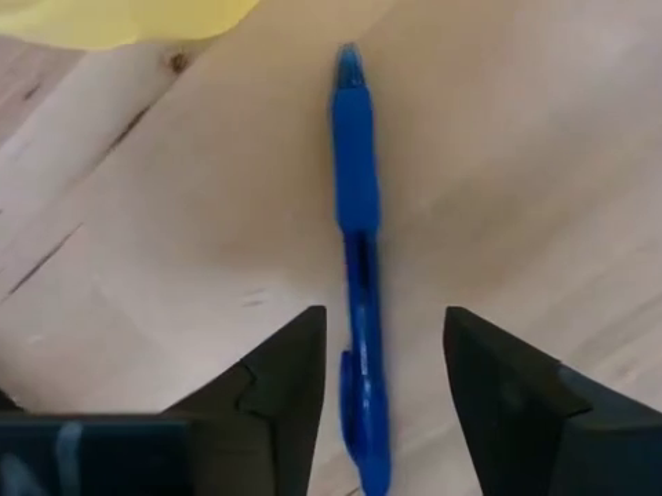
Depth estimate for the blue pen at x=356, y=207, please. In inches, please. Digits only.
4.4
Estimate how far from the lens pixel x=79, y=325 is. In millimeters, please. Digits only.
132
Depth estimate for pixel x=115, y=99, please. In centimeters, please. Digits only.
11.4
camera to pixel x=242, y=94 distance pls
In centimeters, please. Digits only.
11.1
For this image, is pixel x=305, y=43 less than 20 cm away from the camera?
yes
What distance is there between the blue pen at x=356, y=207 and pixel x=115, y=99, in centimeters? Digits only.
6.6
